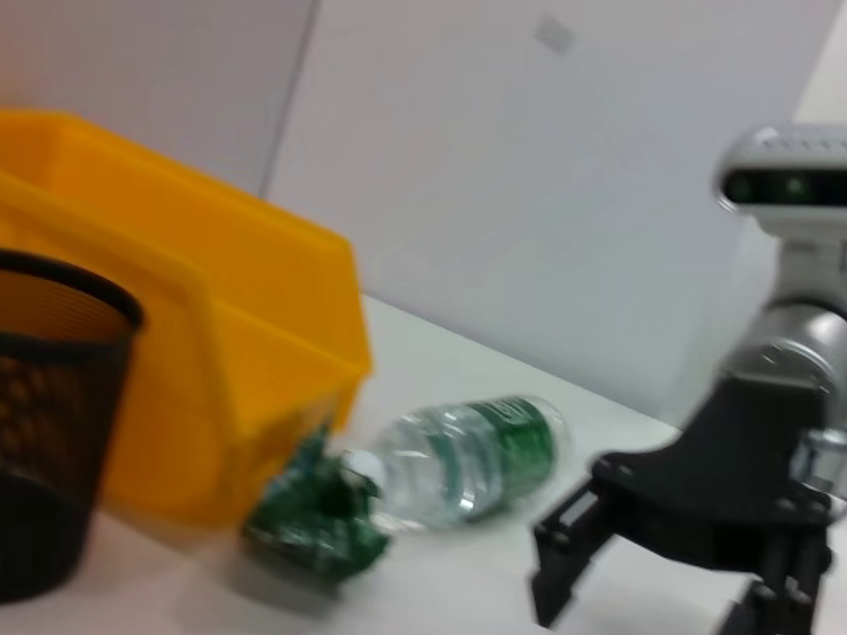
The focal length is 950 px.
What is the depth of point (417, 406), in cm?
66.7
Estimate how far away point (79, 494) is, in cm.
35.5
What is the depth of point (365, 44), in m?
0.817
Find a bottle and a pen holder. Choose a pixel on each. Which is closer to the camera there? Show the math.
Bottle: pixel (467, 456), depth ≈ 50.3 cm
Pen holder: pixel (36, 426), depth ≈ 32.9 cm
Depths: 32.9 < 50.3
Closer to the camera: pen holder
